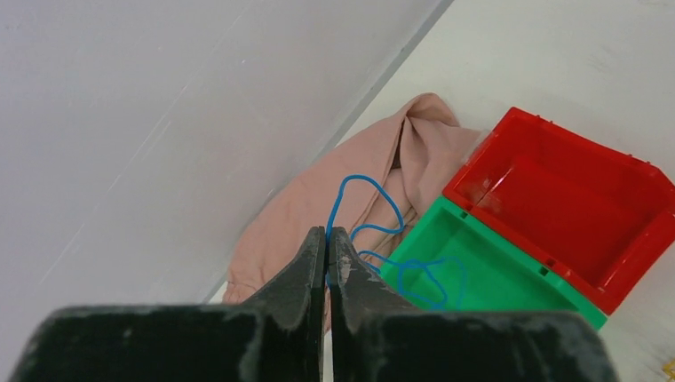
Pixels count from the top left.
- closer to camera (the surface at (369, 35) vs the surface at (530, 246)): surface at (530, 246)
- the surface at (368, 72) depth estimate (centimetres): 61
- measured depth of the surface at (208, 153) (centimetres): 52
